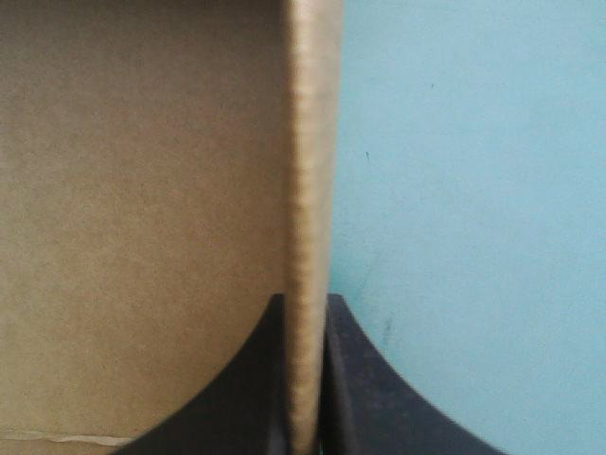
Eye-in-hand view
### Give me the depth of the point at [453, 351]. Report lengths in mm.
347 mm

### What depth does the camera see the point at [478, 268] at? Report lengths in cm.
36.5 cm

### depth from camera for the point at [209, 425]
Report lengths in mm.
66 mm

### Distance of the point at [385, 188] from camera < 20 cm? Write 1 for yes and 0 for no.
0

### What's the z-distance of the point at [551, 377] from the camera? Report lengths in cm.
33.6 cm

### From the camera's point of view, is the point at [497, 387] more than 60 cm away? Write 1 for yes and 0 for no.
0

